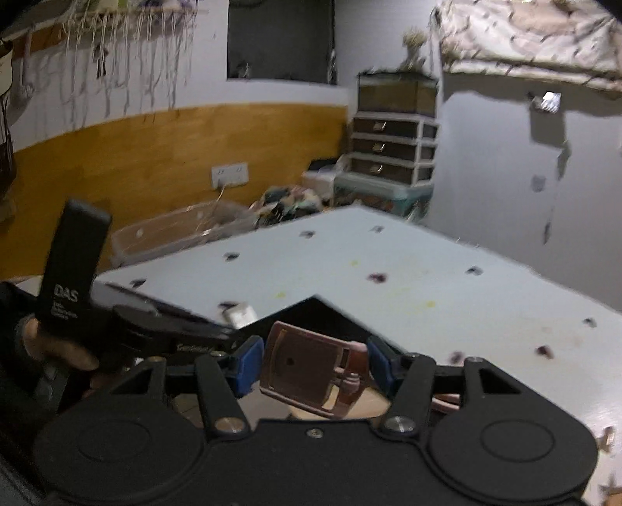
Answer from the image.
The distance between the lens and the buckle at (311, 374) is 12.3 centimeters.
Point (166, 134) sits 89.6 centimeters from the camera.
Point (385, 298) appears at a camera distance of 41.8 centimeters.
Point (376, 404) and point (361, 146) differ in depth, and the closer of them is point (376, 404).
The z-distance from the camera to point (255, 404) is 25.1 centimeters.
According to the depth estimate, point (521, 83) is 70.7 centimeters from the camera.
